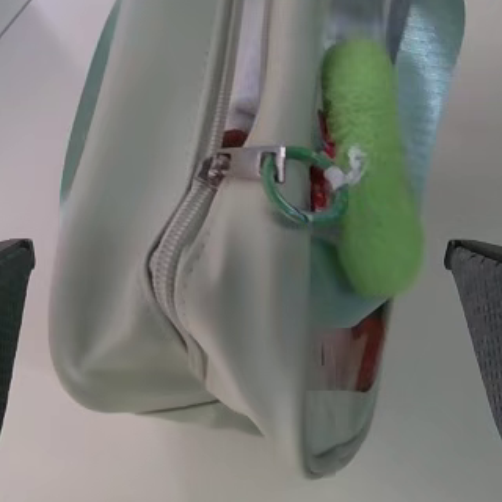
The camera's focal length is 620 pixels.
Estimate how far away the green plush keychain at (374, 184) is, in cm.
15.9
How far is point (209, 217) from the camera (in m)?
0.13
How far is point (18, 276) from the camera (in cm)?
9.5
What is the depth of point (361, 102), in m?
0.15
